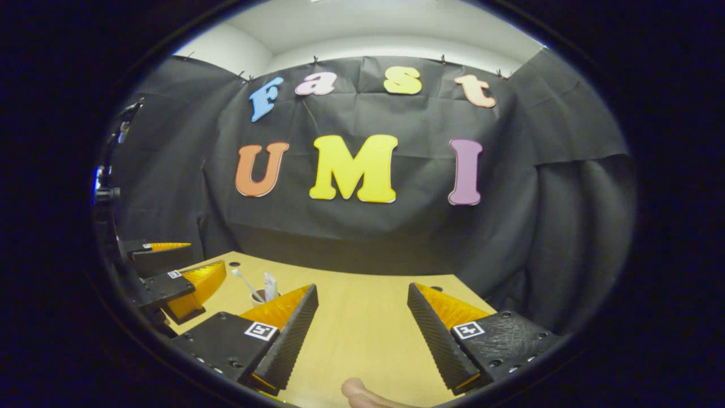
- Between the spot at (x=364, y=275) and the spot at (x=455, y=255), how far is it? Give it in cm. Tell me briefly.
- Straight line: 40.7 cm.
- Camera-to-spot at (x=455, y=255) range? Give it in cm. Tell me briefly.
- About 69.1 cm from the camera.
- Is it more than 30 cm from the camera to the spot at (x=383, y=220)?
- yes
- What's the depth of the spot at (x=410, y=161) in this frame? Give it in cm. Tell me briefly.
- That's 68.6 cm.
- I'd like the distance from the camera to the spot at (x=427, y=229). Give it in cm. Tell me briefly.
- Depth: 68.6 cm.
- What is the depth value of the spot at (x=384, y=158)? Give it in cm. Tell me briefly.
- The camera is 70.1 cm from the spot at (x=384, y=158).
